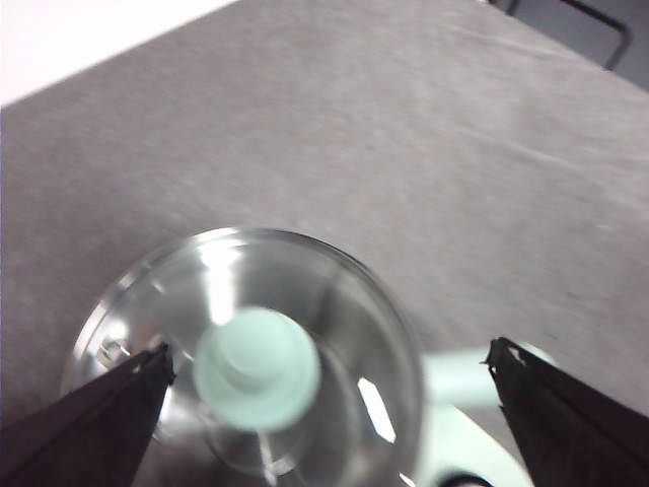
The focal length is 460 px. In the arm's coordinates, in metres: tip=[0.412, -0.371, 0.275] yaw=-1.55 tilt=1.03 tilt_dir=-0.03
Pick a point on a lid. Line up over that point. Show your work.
Lid: at (296, 390)
Spot straight below the gripper: (313, 472)
Offset right in the picture ≈ -0.010 m
Offset up in the picture ≈ 0.016 m
Picture right, in the arm's axes = (cos(yaw), sin(yaw)) = (cos(-1.55), sin(-1.55)) = (0.021, -1.000)
Picture up, in the arm's axes = (-sin(yaw), cos(yaw)) = (1.000, 0.021)
Move = offset right · picture right + offset up · picture up = -0.010 · (0.021, -1.000) + 0.016 · (1.000, 0.021) = (0.016, 0.010) m
New position = tip + move = (0.412, -0.371) + (0.016, 0.010) = (0.428, -0.361) m
Distance to move = √(0.016² + 0.010²) = 0.019 m
Lined up already (within 0.02 m)? 0.019 < 0.02, so yes
